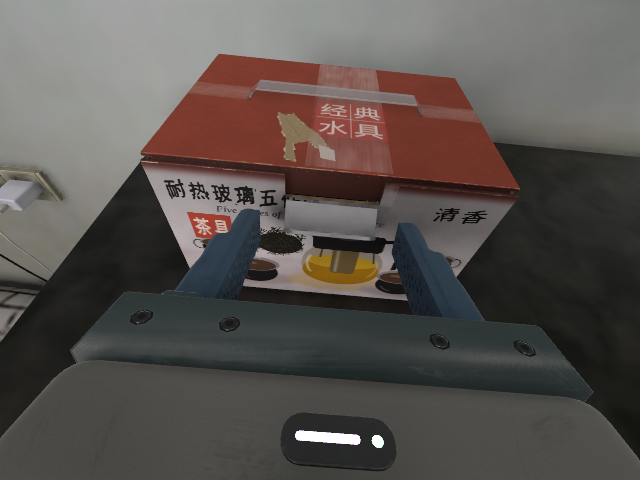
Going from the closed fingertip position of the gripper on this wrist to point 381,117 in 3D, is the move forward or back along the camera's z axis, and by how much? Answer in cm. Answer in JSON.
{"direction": "forward", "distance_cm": 3.6}

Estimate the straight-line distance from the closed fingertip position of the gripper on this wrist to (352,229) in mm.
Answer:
18

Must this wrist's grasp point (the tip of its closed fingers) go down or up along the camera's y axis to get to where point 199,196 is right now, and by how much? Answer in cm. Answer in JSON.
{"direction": "up", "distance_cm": 2.1}

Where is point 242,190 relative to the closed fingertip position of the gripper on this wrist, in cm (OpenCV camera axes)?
(-4.9, -2.4, 0.4)

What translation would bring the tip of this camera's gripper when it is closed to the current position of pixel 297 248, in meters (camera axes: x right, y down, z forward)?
(-0.020, 0.011, 0.042)

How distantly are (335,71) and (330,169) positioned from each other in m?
0.135

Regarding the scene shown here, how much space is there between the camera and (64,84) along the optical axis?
0.419 m

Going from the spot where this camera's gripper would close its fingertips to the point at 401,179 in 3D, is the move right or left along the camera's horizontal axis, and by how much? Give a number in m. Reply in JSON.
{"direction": "right", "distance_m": 0.040}

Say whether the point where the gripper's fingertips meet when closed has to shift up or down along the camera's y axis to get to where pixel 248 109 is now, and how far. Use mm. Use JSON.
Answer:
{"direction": "up", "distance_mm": 81}

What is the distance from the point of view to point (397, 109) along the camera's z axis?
20.9cm

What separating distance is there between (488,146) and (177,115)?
0.196m

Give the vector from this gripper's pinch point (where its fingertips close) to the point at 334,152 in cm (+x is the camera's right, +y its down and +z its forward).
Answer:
(0.4, -4.6, 0.5)

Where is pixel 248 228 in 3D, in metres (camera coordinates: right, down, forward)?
(-0.034, -0.005, 0.139)

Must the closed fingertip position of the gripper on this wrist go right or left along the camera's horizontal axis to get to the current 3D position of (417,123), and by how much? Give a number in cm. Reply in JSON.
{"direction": "right", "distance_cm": 6.1}

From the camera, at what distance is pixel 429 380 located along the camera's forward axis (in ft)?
0.202

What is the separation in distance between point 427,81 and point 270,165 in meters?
0.174

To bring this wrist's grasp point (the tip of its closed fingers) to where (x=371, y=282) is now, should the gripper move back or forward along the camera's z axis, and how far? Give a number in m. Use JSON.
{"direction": "forward", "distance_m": 0.070}

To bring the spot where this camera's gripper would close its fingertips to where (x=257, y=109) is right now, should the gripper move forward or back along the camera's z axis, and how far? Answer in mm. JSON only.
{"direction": "forward", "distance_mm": 31}

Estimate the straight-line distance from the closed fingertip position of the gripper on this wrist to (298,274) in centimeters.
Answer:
7.7

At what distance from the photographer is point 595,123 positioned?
16.35 inches
